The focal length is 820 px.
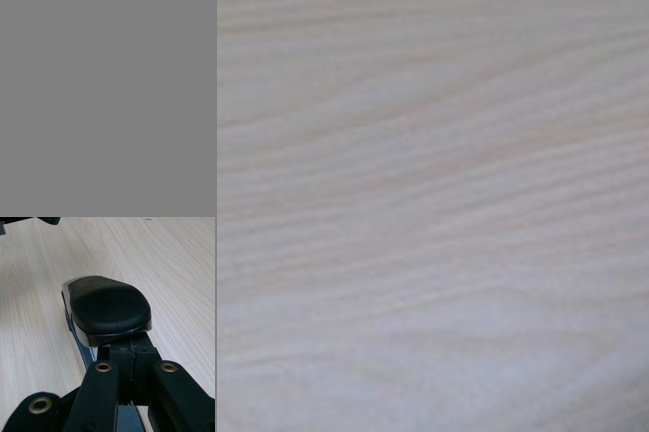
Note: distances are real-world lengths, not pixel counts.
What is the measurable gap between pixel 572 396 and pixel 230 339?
101 millimetres

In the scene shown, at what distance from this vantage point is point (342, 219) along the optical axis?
268 millimetres

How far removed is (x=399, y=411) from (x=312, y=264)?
0.183 ft

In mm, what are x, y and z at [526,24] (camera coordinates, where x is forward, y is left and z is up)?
(351, -40, 81)

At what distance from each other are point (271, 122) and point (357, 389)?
0.109 metres

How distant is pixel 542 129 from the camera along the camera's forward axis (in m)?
0.311

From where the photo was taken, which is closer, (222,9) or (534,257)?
(534,257)

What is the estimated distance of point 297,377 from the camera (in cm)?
22.9

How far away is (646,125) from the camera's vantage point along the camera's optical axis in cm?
32.2

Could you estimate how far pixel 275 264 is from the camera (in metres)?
0.253

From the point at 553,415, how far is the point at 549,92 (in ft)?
0.461

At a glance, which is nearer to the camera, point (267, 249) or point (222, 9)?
point (267, 249)

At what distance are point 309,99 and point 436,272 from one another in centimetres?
8.7

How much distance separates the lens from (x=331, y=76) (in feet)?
1.022

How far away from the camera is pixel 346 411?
0.225 metres

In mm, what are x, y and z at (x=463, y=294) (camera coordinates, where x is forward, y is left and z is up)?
(256, -10, -25)

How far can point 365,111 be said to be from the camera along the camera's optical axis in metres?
0.303

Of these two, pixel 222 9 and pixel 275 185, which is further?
pixel 222 9

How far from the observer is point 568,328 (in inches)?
10.00

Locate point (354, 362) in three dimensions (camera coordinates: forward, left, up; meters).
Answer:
(0.235, 0.023, -0.043)

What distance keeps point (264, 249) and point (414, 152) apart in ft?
0.222
